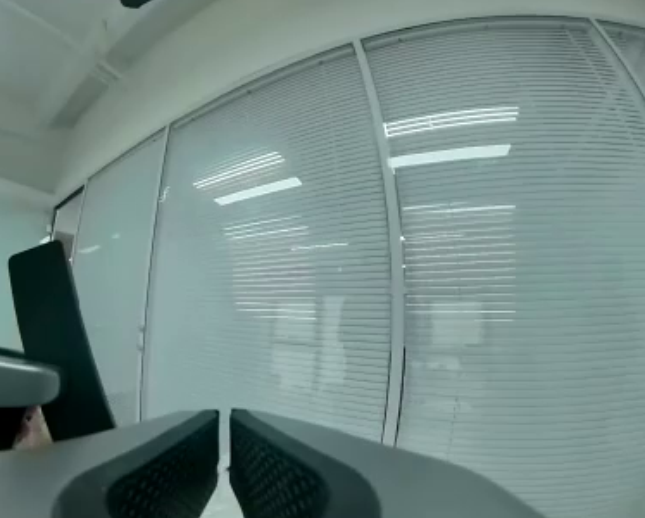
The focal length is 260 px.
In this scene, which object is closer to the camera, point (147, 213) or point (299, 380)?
point (299, 380)

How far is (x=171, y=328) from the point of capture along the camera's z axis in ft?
3.078

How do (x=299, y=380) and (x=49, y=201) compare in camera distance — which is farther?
(x=49, y=201)

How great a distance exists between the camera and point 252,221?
3.109 ft

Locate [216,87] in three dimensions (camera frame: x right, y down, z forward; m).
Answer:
(-0.487, -0.916, 1.171)

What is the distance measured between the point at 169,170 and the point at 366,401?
1.343 meters

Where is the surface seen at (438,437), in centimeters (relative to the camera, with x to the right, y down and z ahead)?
(33.9, 45.2, 61.9)

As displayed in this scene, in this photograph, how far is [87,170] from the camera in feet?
4.968

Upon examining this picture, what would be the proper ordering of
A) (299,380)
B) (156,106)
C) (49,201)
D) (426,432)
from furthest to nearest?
1. (49,201)
2. (156,106)
3. (299,380)
4. (426,432)

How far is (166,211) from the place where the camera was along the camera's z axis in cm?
110.5

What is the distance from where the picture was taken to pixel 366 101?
922 millimetres

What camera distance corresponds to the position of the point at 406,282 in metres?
0.748

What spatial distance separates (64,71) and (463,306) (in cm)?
319.6

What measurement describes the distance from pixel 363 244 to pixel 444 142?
41.1 centimetres

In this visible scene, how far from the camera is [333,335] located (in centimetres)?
77.7

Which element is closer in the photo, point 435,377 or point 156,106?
point 435,377

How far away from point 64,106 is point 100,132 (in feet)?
2.981

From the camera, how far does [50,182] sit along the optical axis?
1.733 metres

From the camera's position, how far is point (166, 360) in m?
0.910

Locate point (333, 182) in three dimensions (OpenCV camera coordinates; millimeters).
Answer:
(43, -256, 893)

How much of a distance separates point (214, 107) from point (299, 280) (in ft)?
3.306

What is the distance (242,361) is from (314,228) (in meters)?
0.517

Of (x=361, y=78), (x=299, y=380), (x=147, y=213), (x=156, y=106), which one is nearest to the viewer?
(x=299, y=380)
